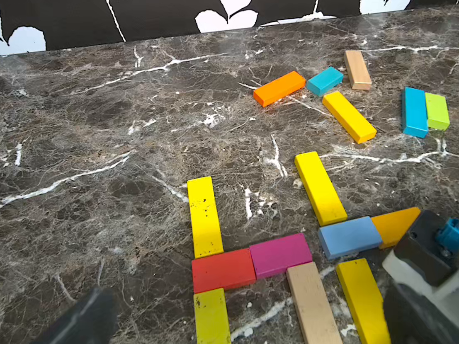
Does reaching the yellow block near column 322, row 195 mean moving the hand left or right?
right
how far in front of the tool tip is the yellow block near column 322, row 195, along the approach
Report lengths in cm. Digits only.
20.2
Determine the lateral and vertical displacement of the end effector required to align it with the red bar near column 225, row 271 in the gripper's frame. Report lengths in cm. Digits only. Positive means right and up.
(-1.9, -14.3)
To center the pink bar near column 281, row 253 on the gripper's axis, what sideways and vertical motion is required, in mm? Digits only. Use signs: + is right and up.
(+37, -138)
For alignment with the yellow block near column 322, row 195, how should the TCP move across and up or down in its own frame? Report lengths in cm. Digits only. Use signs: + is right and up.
(+9.1, -11.6)
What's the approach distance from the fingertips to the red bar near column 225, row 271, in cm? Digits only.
12.6
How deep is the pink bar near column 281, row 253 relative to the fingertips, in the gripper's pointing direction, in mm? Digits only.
141
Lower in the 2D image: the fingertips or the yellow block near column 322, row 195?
the fingertips
